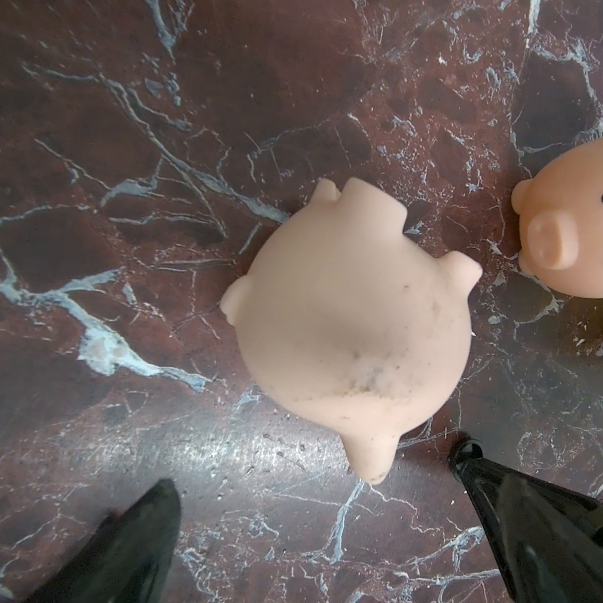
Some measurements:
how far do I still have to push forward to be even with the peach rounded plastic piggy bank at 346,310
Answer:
4.8 centimeters.
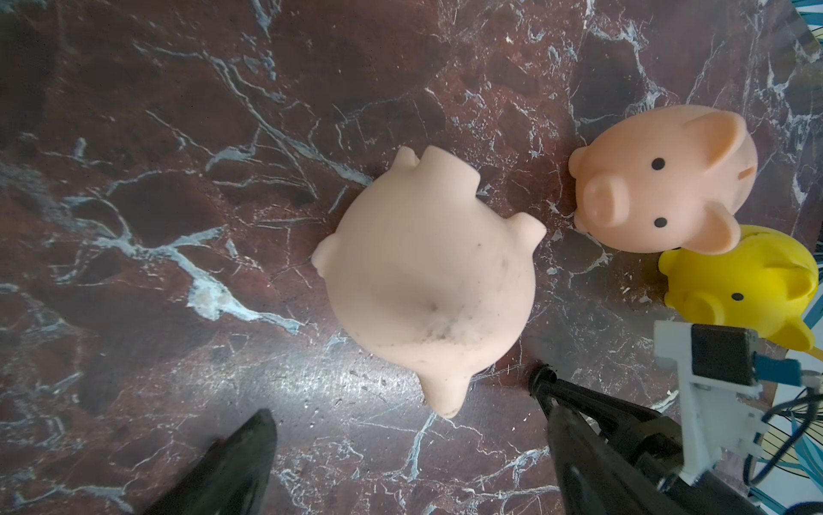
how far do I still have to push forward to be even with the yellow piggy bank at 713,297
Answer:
17.3 centimeters.
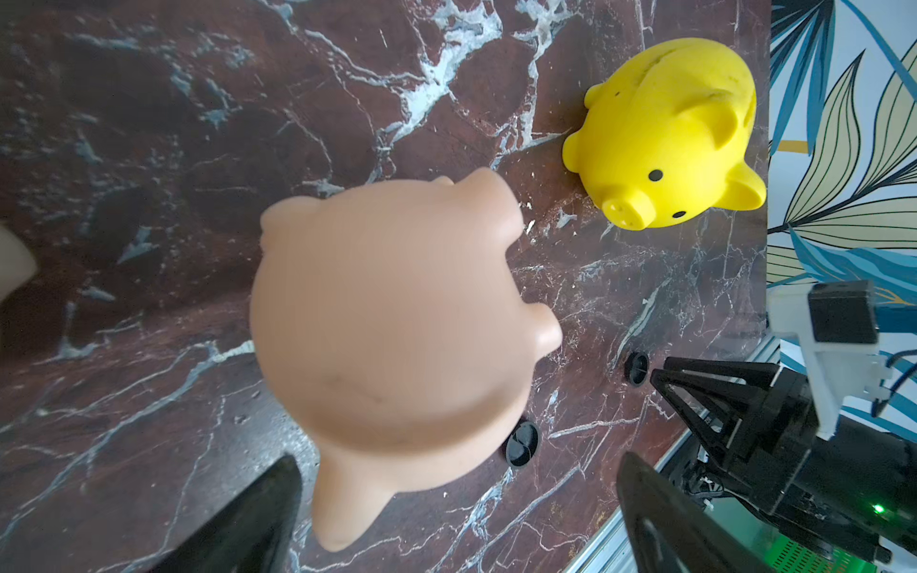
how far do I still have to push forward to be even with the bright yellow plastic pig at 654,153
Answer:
14.1 centimeters.
